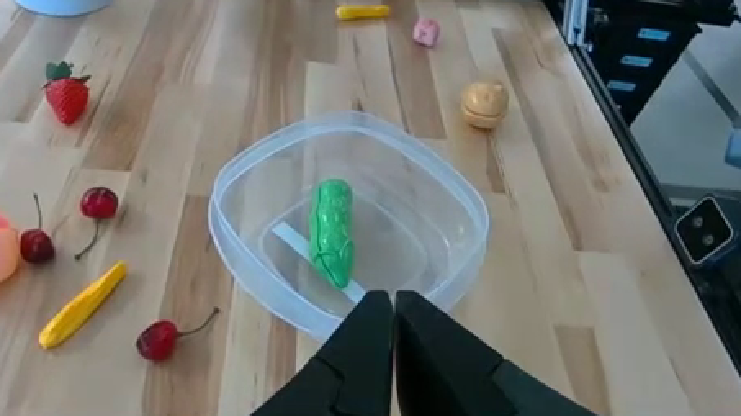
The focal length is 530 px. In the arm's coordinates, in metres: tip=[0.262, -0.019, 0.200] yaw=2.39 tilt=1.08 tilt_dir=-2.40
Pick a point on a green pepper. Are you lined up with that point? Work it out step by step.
Green pepper: pixel (332, 248)
Spot straight below the gripper: below the picture
Error right in the picture ≈ 0.003 m
Error up in the picture ≈ 0.171 m
Picture right, in the arm's axes = (cos(yaw), sin(yaw)) = (cos(2.39), sin(2.39)) = (-0.731, 0.683)
Picture up, in the arm's axes = (-sin(yaw), cos(yaw)) = (-0.683, -0.731)
Move = error right * picture right + error up * picture up = 0.003 * (-0.731, 0.683) + 0.171 * (-0.683, -0.731) = (-0.119, -0.123) m
New position = tip + move = (0.262, -0.019) + (-0.119, -0.123) = (0.143, -0.142) m
Distance to move = sqrt((-0.119)^2 + (-0.123)^2) = 0.171 m
Lined up (within 0.02 m)? 0.171 >= 0.02, so no
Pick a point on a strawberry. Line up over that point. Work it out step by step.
Strawberry: pixel (66, 90)
Spot straight below the gripper: below the picture
Error right in the picture ≈ -0.215 m
Error up in the picture ≈ 0.304 m
Picture right, in the arm's axes = (cos(yaw), sin(yaw)) = (cos(2.39), sin(2.39)) = (-0.731, 0.683)
Picture up, in the arm's axes = (-sin(yaw), cos(yaw)) = (-0.683, -0.731)
Move = error right * picture right + error up * picture up = -0.215 * (-0.731, 0.683) + 0.304 * (-0.683, -0.731) = (-0.050, -0.369) m
New position = tip + move = (0.262, -0.019) + (-0.050, -0.369) = (0.212, -0.388) m
Distance to move = sqrt((-0.050)^2 + (-0.369)^2) = 0.372 m
Already lined up (within 0.02 m)? 0.372 >= 0.02, so no
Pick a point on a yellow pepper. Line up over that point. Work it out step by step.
Yellow pepper: pixel (80, 308)
Spot straight below the gripper: below the picture
Error right in the picture ≈ -0.149 m
Error up in the picture ≈ 0.120 m
Picture right, in the arm's axes = (cos(yaw), sin(yaw)) = (cos(2.39), sin(2.39)) = (-0.731, 0.683)
Picture up, in the arm's axes = (-sin(yaw), cos(yaw)) = (-0.683, -0.731)
Move = error right * picture right + error up * picture up = -0.149 * (-0.731, 0.683) + 0.120 * (-0.683, -0.731) = (0.027, -0.189) m
New position = tip + move = (0.262, -0.019) + (0.027, -0.189) = (0.289, -0.208) m
Distance to move = sqrt(0.027^2 + (-0.189)^2) = 0.191 m
Already lined up (within 0.02 m)? 0.191 >= 0.02, so no
